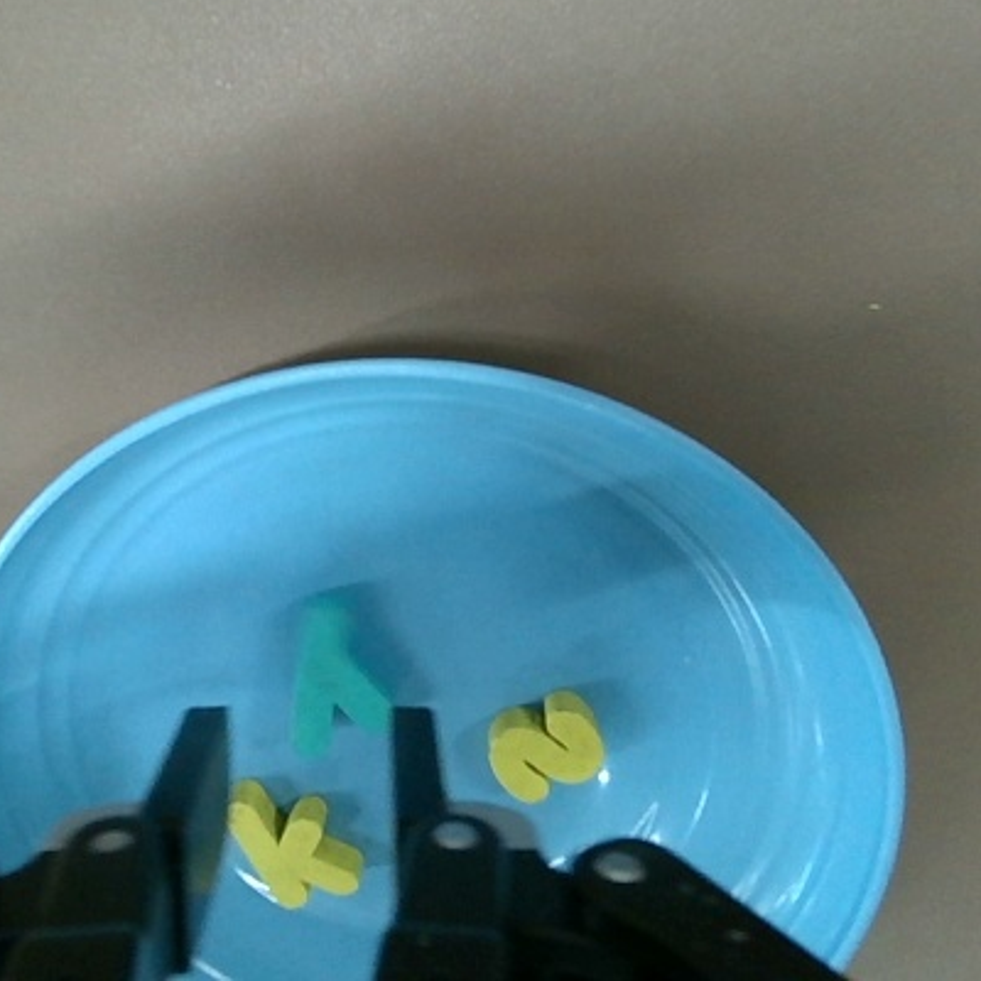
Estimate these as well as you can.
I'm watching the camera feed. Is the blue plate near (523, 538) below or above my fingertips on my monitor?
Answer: Above
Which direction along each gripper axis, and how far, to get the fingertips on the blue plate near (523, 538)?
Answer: Right 0.043 metres, up 0.032 metres, forward 0.034 metres
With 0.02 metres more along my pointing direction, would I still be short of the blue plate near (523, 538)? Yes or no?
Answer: Yes
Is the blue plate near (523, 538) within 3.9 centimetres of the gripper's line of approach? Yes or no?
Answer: No
